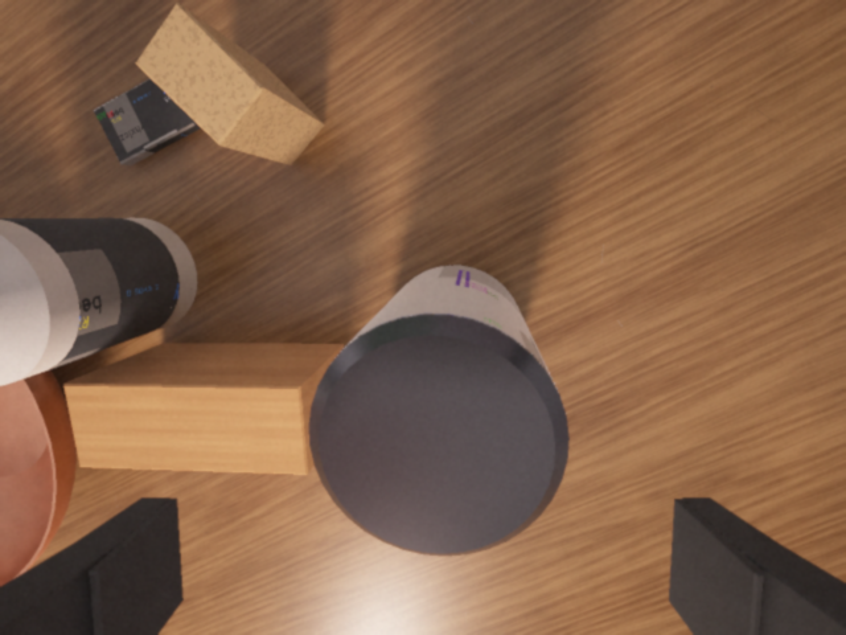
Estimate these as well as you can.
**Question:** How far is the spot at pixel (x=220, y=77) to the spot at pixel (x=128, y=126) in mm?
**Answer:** about 97 mm

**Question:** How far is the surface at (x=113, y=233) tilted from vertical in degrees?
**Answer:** about 0 deg

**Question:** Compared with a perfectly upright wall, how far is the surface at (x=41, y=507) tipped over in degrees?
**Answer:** about 55 deg

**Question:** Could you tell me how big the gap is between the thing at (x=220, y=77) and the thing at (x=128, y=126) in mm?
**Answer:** about 8 mm

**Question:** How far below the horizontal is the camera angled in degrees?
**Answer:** about 76 deg

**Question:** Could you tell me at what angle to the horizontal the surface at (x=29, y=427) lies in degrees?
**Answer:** about 0 deg

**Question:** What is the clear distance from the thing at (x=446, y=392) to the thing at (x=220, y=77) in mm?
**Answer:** about 79 mm

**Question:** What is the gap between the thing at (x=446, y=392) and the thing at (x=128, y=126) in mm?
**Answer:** about 118 mm

